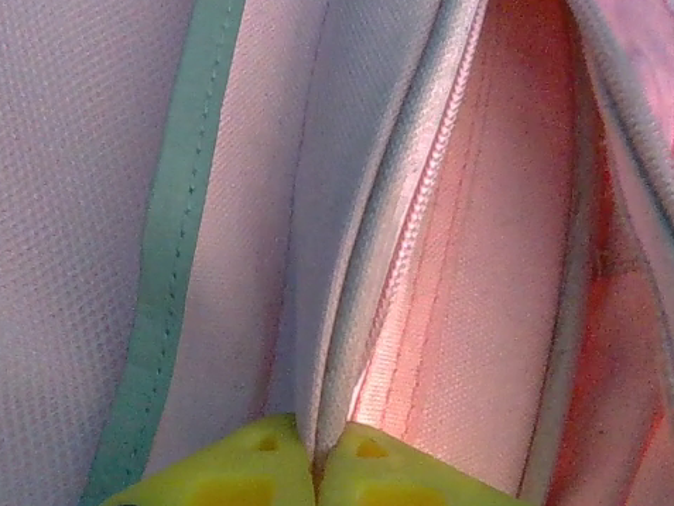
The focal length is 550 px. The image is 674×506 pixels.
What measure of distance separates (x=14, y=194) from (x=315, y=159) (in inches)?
2.13

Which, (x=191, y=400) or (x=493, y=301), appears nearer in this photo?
(x=191, y=400)

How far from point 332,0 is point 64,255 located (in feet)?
0.213

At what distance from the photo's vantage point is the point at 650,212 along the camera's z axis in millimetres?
90

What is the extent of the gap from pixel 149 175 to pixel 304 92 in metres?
0.032

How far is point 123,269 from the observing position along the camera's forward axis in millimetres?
96

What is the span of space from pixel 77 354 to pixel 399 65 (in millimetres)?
71

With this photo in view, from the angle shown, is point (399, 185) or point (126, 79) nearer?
point (399, 185)

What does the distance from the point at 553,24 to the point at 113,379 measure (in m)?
0.111

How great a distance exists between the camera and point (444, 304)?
0.109m

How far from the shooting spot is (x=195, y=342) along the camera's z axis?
93 millimetres

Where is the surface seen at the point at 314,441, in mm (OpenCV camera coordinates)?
(-3, 27, 79)

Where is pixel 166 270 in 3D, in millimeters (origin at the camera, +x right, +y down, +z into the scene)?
(-29, 3, 92)

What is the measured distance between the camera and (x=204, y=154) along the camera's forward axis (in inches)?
3.72

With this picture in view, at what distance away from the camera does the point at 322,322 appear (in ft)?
0.259

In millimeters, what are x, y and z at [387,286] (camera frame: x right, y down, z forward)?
(7, 5, 81)

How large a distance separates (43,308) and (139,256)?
0.061 ft

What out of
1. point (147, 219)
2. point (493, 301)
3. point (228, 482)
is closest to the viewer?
point (228, 482)

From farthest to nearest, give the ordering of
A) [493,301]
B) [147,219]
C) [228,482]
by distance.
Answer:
[493,301] → [147,219] → [228,482]

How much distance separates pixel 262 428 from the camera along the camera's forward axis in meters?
0.084

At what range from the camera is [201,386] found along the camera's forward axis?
9.4cm

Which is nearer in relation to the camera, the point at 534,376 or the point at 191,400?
the point at 191,400

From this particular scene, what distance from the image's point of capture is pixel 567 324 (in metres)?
0.115
